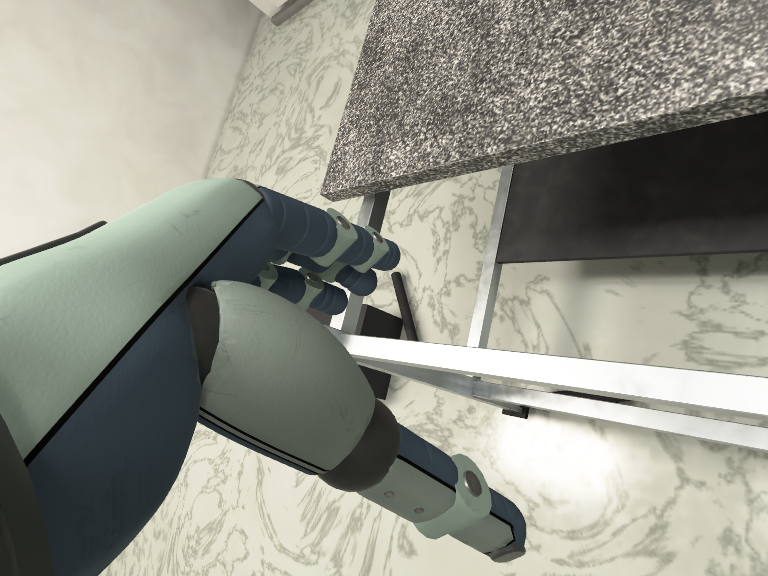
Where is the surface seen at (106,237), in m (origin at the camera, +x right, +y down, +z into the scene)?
(-0.044, -0.008, 0.078)

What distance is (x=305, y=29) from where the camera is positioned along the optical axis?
3.207 m

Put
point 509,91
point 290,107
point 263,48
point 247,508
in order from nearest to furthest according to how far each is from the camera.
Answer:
1. point 509,91
2. point 247,508
3. point 290,107
4. point 263,48

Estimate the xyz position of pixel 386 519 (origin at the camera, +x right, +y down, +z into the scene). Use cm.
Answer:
(0.8, 69.6, 148.9)

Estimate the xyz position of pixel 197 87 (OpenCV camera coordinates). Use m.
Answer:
(-1.347, -1.448, 3.576)

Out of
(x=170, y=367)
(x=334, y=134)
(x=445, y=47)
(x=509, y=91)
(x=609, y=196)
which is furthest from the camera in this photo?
(x=334, y=134)

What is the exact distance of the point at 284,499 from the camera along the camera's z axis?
6.048 ft

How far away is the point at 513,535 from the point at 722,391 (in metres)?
0.446

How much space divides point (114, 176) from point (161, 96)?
26.15 inches

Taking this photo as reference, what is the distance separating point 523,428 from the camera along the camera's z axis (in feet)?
4.200

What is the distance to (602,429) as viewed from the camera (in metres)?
1.145

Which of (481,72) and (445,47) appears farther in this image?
(445,47)

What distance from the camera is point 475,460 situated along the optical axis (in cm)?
134.6

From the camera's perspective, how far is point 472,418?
54.94 inches

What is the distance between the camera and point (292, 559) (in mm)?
1711

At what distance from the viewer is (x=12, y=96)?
111.64 inches

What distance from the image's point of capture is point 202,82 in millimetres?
3602

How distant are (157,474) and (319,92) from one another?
2.934 metres

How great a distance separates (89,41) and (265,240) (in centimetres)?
383.0

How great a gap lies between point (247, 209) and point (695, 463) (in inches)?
46.10

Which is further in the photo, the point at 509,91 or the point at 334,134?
the point at 334,134

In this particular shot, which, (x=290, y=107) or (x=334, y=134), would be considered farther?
(x=290, y=107)

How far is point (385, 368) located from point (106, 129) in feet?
10.091
